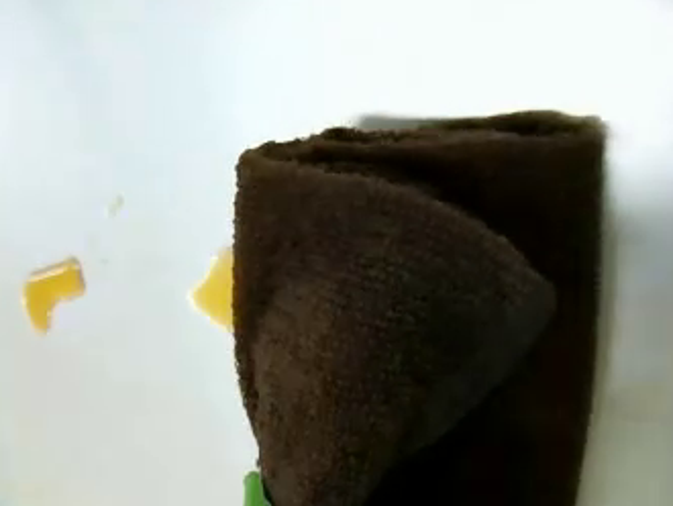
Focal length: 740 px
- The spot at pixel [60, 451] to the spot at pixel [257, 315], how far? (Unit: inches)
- About 5.6in
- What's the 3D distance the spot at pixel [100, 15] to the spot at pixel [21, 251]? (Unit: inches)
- About 3.1in
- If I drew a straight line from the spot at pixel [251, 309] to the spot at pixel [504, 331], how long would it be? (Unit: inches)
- About 1.7in
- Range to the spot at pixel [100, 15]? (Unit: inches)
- About 7.1in
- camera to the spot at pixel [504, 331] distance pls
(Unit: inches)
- About 4.8in
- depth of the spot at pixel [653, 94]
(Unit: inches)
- About 5.3in
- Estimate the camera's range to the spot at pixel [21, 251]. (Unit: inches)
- About 8.4in
